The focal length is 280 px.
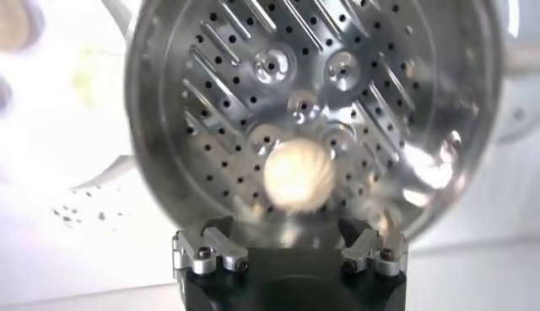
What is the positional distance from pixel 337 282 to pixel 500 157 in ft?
1.687

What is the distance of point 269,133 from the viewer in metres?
0.292

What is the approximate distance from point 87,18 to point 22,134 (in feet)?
0.644

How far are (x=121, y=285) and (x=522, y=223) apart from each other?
76.7cm

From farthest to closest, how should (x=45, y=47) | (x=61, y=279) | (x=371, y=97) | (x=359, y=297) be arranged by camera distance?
(x=61, y=279) > (x=45, y=47) > (x=371, y=97) > (x=359, y=297)

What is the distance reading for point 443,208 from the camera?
256 mm

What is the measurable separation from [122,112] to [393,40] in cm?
25.6

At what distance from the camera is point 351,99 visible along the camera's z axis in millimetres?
287

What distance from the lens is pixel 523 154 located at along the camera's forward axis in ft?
1.620

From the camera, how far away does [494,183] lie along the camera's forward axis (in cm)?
50.7

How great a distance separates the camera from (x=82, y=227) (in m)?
0.457

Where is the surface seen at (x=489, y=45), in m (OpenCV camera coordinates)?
(0.170, -0.089, 0.217)

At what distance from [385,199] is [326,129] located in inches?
4.03

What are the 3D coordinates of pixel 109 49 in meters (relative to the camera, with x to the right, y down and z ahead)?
(-0.217, -0.144, 0.367)

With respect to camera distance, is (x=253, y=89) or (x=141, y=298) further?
(x=141, y=298)

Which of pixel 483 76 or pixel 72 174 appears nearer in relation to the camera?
pixel 483 76

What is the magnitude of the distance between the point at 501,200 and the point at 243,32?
1.842 ft

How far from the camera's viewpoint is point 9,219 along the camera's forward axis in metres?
0.442

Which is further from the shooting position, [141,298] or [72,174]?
[141,298]

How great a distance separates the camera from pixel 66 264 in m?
0.475

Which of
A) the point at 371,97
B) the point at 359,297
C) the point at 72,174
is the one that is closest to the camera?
the point at 359,297

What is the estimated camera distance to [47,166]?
1.368ft

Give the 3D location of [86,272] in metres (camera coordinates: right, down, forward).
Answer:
(-0.325, 0.198, 0.483)
